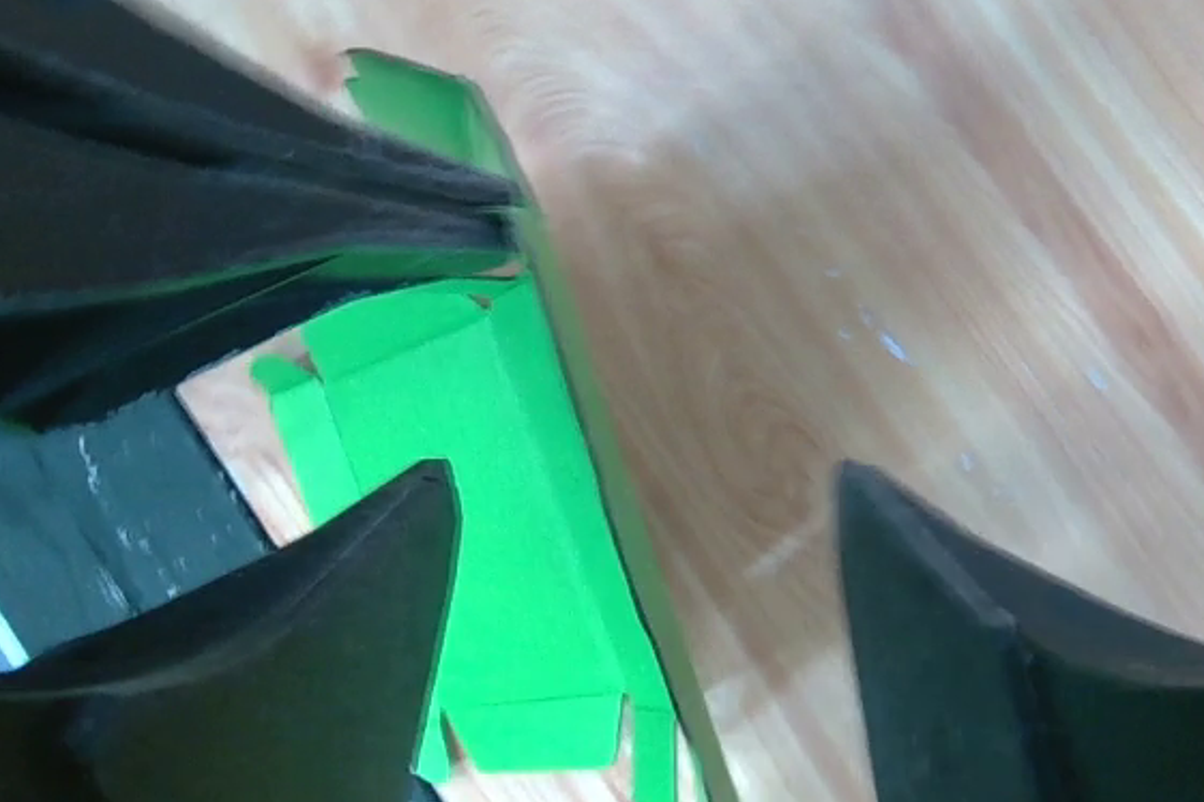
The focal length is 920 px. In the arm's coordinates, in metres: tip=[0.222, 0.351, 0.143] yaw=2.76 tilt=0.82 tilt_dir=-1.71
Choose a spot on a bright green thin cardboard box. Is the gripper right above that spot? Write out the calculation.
Bright green thin cardboard box: at (447, 380)
Where the gripper would land: (735, 398)
Error right in the image ≈ -0.089 m
Error up in the image ≈ 0.005 m
Image right, in the arm's axes = (cos(yaw), sin(yaw)) = (cos(2.76), sin(2.76)) = (-0.928, 0.372)
Image up, in the arm's axes = (-sin(yaw), cos(yaw)) = (-0.372, -0.928)
Move = error right × image right + error up × image up = -0.089 × (-0.928, 0.372) + 0.005 × (-0.372, -0.928) = (0.081, -0.038) m
New position = tip + move = (0.222, 0.351) + (0.081, -0.038) = (0.303, 0.313) m
Distance to move = √(0.081² + (-0.038)²) = 0.089 m
Lined up (within 0.02 m)? 0.089 ≥ 0.02, so no
